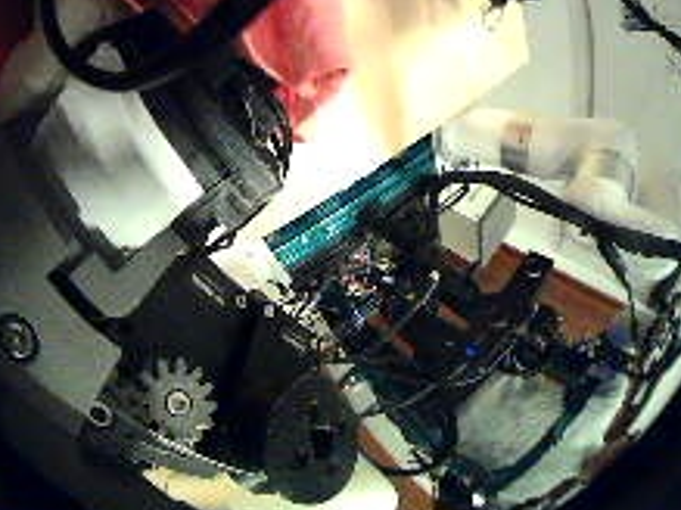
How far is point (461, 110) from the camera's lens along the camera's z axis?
317 millimetres

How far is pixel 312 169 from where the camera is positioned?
238 millimetres

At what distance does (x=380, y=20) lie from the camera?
16.5cm

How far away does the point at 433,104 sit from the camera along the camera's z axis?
271 mm

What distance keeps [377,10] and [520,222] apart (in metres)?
1.616

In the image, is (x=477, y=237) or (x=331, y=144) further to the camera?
(x=477, y=237)

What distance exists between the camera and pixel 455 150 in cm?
36.4

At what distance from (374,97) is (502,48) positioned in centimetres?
36.5

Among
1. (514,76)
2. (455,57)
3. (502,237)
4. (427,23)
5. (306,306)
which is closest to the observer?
(427,23)

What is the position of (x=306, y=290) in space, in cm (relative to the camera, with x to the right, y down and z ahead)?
(-5.9, 6.5, 44.0)

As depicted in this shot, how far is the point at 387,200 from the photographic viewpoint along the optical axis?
1.296 feet

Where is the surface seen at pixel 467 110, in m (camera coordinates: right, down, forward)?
(0.238, -0.231, 0.336)

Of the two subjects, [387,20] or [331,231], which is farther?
[331,231]

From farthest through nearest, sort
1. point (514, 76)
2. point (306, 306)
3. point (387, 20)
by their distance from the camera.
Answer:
1. point (514, 76)
2. point (306, 306)
3. point (387, 20)

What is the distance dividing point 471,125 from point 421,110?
0.371ft

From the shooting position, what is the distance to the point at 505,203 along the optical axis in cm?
111.2

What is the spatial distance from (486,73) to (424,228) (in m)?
0.330

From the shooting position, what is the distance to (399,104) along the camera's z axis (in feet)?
0.798

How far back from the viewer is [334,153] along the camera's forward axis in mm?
240

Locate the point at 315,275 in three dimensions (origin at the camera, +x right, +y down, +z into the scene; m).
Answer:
(-0.041, 0.035, 0.418)

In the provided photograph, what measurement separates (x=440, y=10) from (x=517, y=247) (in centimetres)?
154.8

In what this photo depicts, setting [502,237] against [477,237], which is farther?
[502,237]

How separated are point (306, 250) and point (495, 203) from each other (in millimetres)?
1063
